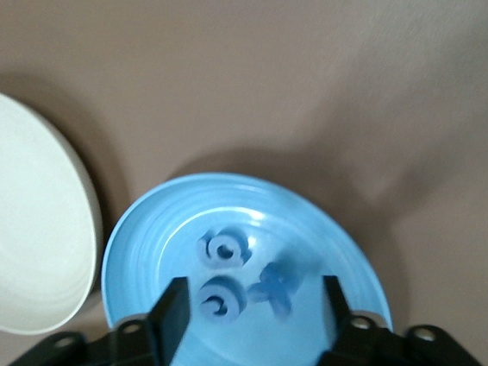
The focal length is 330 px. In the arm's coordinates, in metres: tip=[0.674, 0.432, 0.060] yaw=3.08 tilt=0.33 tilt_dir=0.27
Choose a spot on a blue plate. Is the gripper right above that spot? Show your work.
Blue plate: at (253, 247)
Where the gripper would land: (286, 241)
Gap right in the image ≈ -0.024 m
Gap up in the image ≈ -0.007 m
Image right, in the arm's axes = (cos(yaw), sin(yaw)) = (cos(3.08), sin(3.08)) = (-0.998, 0.062)
Image up, in the arm's axes = (-sin(yaw), cos(yaw)) = (-0.062, -0.998)
Move = gap right × image right + gap up × image up = -0.024 × (-0.998, 0.062) + (-0.007) × (-0.062, -0.998) = (0.024, 0.005) m
Target = tip + move = (0.674, 0.432) + (0.024, 0.005) = (0.698, 0.437) m
Distance to move = √(0.024² + 0.005²) = 0.025 m
Lined up (within 0.02 m)? 0.025 ≥ 0.02, so no
